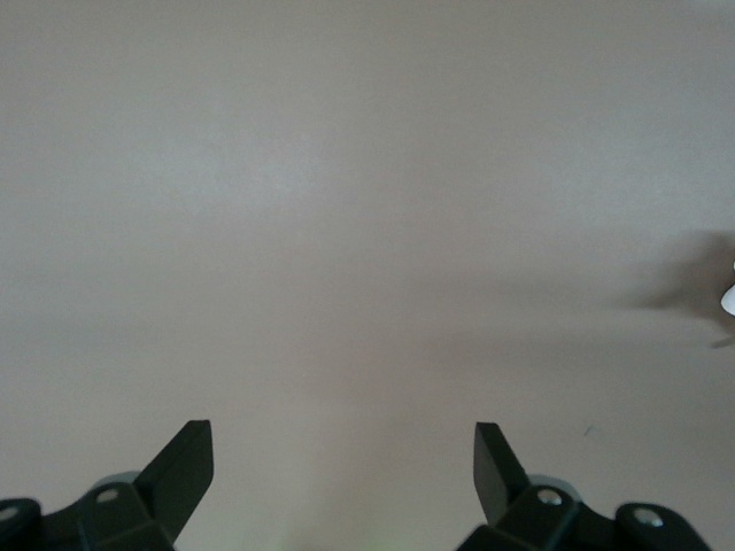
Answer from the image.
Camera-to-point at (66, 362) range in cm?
64.3 centimeters
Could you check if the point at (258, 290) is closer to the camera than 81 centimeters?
yes
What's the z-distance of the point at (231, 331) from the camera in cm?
62.8 centimeters
